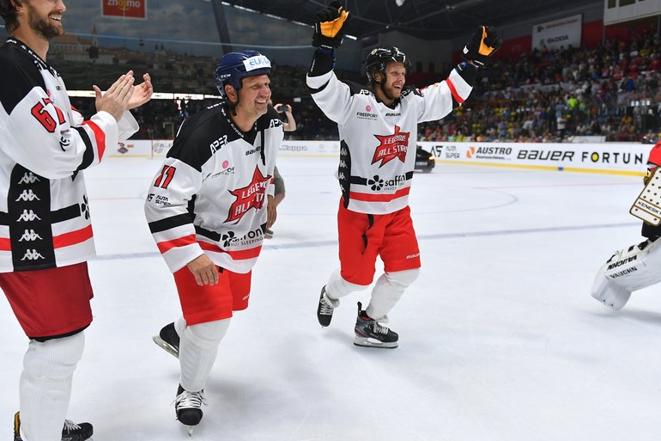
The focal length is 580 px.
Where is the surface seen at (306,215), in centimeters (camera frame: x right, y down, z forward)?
(-32, -7, 778)

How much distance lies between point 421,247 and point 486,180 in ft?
27.2

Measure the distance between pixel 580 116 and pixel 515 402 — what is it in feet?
52.7

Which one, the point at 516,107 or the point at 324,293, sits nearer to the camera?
the point at 324,293

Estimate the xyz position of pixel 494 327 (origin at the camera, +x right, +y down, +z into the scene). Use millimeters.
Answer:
(976, 639, 3509)

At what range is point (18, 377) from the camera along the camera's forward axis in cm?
267

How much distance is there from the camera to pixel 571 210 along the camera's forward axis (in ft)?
27.9

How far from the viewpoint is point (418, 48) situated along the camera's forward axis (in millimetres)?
33163

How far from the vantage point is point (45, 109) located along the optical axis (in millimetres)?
1588

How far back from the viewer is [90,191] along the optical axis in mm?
10024

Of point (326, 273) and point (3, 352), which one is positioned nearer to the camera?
point (3, 352)

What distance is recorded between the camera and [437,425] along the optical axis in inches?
91.2

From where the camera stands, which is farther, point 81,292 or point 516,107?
point 516,107

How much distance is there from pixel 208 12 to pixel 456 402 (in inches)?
1220

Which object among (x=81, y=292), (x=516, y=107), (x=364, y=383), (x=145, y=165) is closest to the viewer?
(x=81, y=292)

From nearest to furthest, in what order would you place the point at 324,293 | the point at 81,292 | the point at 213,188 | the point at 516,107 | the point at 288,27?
1. the point at 81,292
2. the point at 213,188
3. the point at 324,293
4. the point at 516,107
5. the point at 288,27

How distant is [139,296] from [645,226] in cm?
337

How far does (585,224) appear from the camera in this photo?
23.8ft

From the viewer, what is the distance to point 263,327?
3449 millimetres

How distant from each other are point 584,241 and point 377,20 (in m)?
27.1

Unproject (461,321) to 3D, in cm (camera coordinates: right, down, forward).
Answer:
(81, 62, 363)

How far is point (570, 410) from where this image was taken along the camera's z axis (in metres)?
2.48

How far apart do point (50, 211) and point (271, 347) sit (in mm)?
1670
